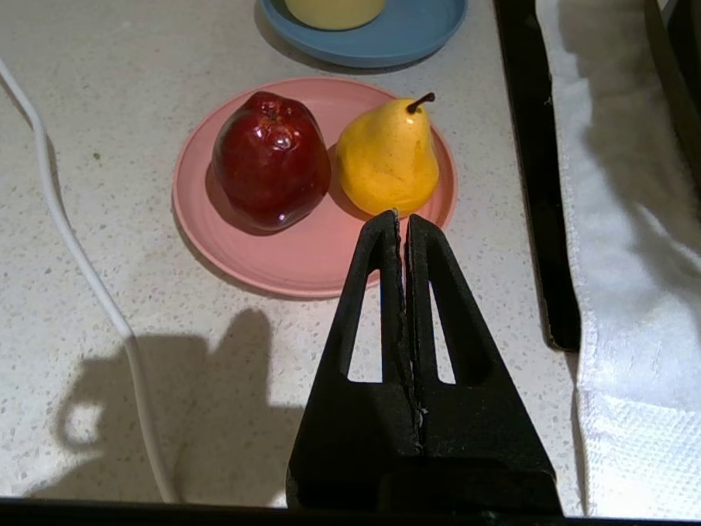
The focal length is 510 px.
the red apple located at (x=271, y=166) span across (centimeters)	7.4
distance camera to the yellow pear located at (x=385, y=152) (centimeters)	30.9
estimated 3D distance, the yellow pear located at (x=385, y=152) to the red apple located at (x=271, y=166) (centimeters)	7.1
